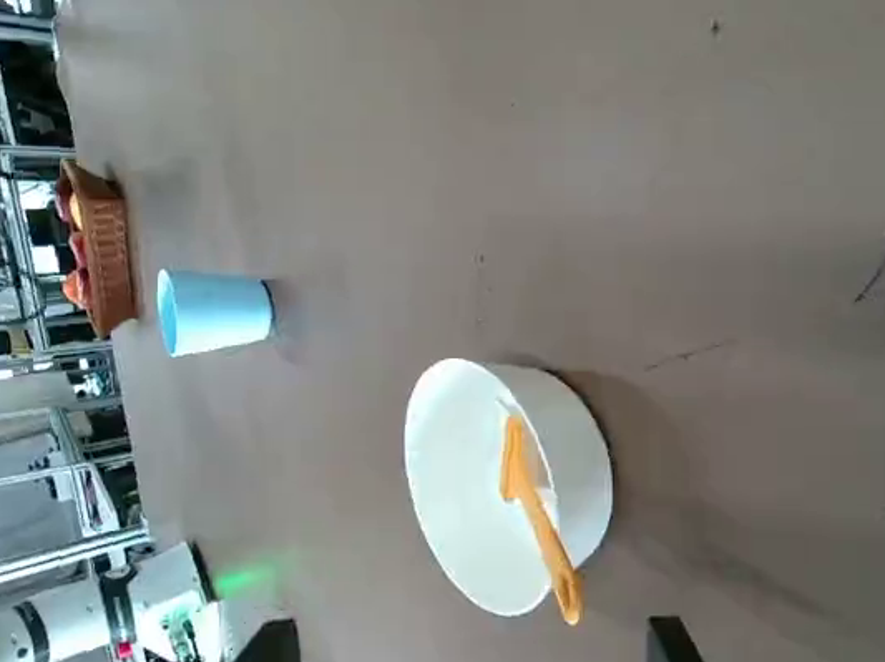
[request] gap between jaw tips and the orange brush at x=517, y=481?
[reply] About 15.1 centimetres
